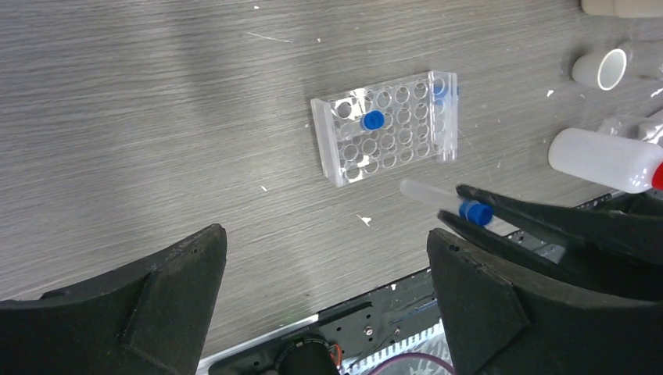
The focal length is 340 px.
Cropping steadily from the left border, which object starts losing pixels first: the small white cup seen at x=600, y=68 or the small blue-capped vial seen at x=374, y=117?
the small blue-capped vial
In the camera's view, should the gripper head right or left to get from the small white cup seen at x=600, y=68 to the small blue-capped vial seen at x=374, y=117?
left
